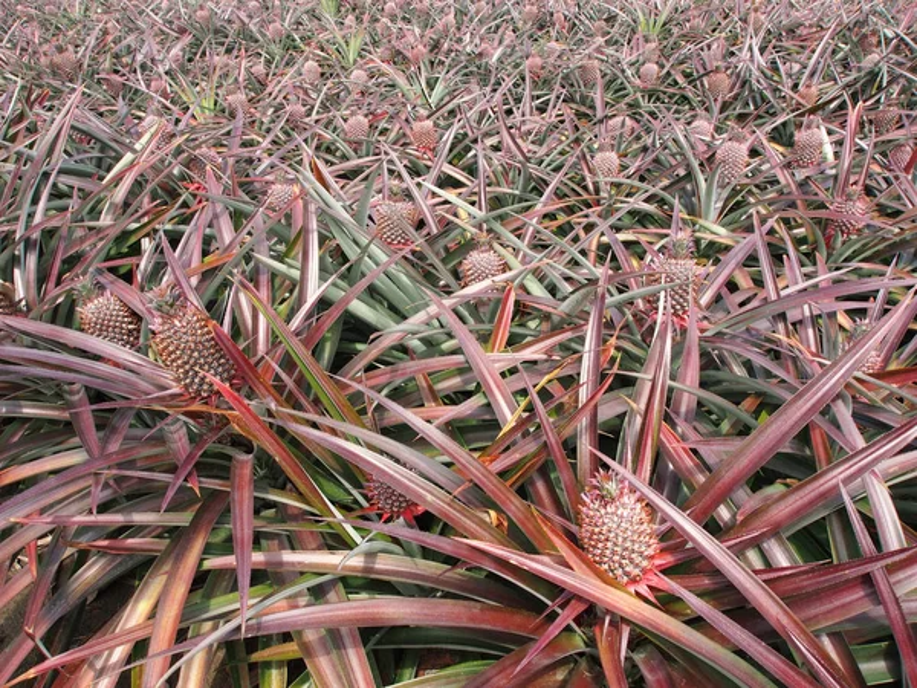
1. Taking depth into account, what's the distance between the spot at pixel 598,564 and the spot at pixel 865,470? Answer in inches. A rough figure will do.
about 12 in
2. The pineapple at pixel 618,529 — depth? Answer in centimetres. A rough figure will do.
about 83 cm
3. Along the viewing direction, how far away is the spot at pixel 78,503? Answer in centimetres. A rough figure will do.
about 105 cm
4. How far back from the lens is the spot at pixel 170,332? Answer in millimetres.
about 977 mm
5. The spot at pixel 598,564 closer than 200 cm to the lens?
yes
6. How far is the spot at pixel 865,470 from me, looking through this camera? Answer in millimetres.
about 853 mm
